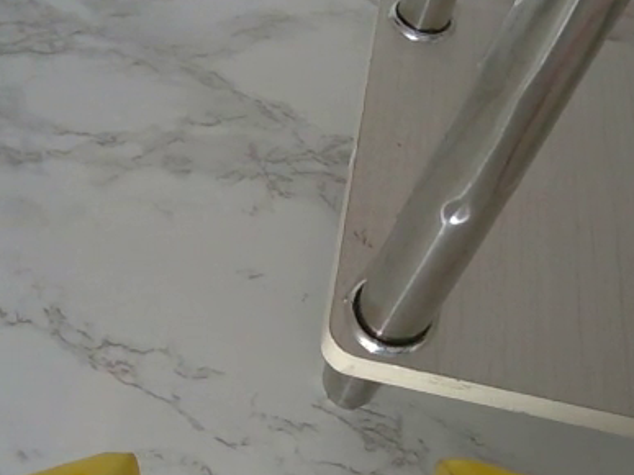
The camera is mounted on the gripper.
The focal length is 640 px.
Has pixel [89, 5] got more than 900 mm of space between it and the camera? No
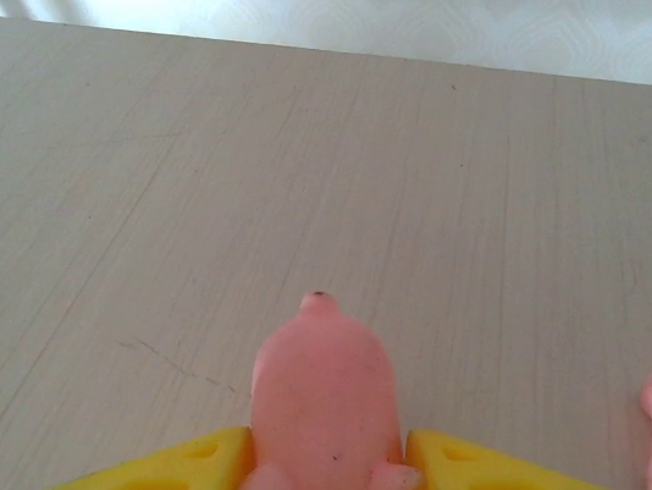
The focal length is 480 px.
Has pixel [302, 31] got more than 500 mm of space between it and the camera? No
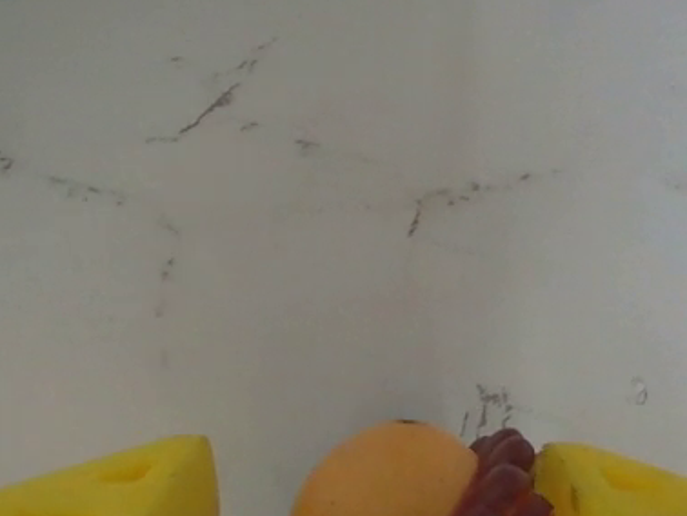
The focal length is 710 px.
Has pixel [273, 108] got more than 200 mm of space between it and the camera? No
